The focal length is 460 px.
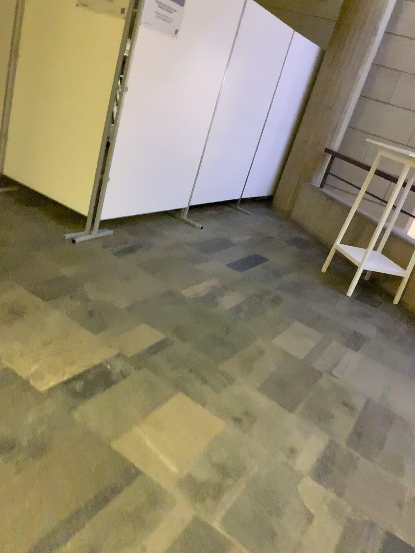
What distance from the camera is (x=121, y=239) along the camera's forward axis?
3.46 meters

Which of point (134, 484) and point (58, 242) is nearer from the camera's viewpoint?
point (134, 484)

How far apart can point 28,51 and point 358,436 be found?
3.27 metres

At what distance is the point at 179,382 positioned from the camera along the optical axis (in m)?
2.09

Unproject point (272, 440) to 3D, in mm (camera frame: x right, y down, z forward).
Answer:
(271, 705, 1900)

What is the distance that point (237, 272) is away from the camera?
356 cm

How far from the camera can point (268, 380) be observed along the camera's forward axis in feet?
7.56

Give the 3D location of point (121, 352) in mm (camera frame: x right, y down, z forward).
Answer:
(-406, 386, 2170)

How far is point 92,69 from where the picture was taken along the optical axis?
9.99 ft

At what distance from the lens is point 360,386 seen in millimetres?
2506

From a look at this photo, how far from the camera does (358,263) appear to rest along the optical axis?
3.87 metres

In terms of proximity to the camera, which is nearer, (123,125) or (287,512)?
(287,512)

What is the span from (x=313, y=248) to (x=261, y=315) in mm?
2061

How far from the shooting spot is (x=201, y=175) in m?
4.37

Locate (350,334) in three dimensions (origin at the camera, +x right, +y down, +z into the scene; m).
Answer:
(0.97, 0.43, 3.10)

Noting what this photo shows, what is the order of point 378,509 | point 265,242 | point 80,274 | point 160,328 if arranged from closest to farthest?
point 378,509 → point 160,328 → point 80,274 → point 265,242

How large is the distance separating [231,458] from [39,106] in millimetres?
2817

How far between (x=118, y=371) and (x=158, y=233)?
1.95 meters

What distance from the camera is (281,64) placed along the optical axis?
4793mm

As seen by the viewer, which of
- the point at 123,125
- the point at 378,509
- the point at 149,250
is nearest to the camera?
the point at 378,509

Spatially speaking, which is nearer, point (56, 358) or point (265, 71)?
point (56, 358)

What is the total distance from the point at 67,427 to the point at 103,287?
1.15m

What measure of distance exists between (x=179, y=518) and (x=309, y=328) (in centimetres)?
178
